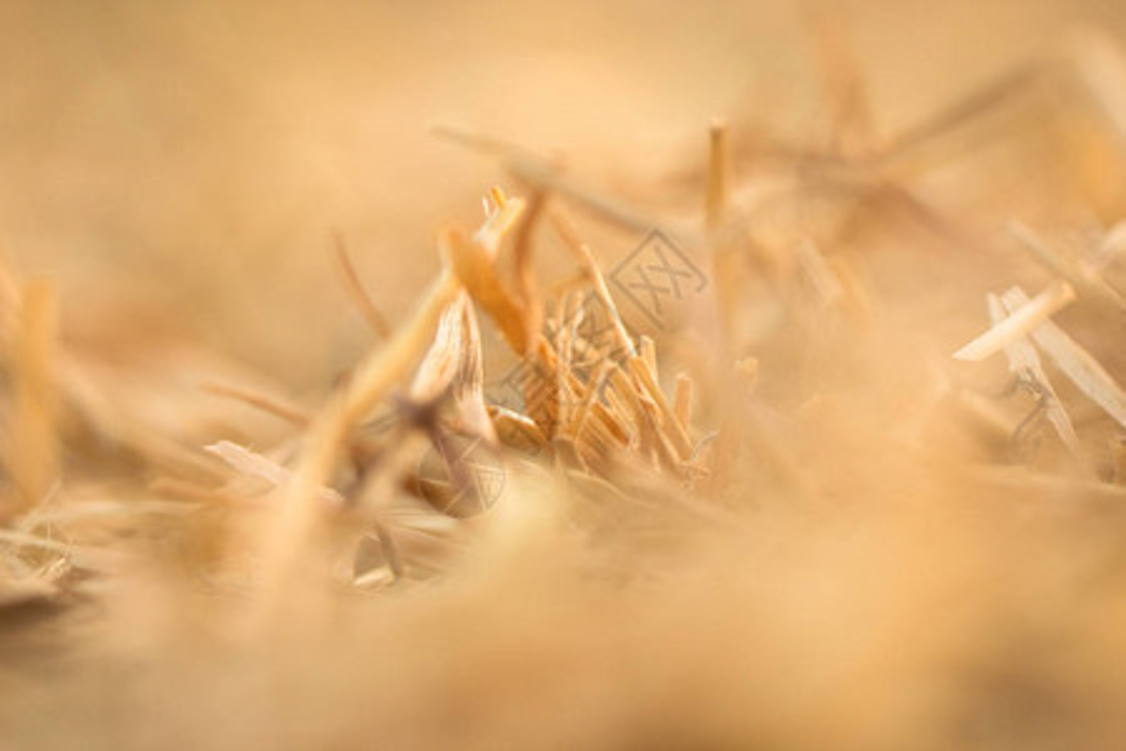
Please compute the straight-line distance between the dry plant stem at pixel (336,439) and the broken straw piece at pixel (1034,376).
around 155 millimetres

Estimate, in the real 3D scene, the distance from the point at (1047,436) to the point at (203,561).
around 173 millimetres

Find the distance between the dry plant stem at pixel (336,439) and the camera.
around 325 millimetres

For this photo, is the broken straw piece at pixel (1034,376) or the point at (841,602) closer to the camera?
the point at (841,602)

